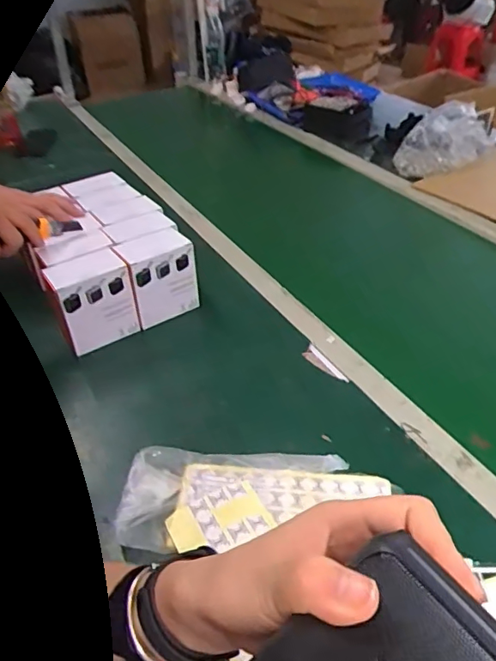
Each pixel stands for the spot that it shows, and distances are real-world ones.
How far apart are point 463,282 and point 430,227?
174 millimetres

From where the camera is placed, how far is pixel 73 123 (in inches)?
60.26

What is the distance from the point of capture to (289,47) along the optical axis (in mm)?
2603

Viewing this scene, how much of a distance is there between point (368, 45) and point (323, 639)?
8.675ft

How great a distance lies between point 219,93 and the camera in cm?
179.8

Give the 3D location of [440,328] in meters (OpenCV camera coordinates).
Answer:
(0.396, -0.004, 1.087)

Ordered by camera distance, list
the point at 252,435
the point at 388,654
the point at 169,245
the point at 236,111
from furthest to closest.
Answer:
the point at 236,111, the point at 169,245, the point at 252,435, the point at 388,654

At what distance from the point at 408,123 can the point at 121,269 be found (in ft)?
3.214

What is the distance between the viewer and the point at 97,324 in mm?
734

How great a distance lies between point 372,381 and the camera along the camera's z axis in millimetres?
684

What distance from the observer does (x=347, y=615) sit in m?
0.182

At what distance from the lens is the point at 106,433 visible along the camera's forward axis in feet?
2.114

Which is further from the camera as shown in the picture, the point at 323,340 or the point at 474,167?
the point at 474,167

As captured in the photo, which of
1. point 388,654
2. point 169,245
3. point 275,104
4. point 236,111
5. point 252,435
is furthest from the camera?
point 236,111

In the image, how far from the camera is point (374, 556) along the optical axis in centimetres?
19.7

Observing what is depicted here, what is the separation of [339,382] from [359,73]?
2357 mm

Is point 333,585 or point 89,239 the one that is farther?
point 89,239

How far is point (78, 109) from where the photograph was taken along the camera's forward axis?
172.1 centimetres

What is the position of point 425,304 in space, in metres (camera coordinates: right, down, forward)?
(0.383, -0.057, 1.142)

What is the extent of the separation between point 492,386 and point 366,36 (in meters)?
1.958

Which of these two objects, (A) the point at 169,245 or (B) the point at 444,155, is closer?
(A) the point at 169,245

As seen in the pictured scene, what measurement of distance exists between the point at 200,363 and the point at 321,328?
7.30 inches

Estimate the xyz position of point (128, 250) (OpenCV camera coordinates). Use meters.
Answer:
(-0.171, -0.114, 0.753)
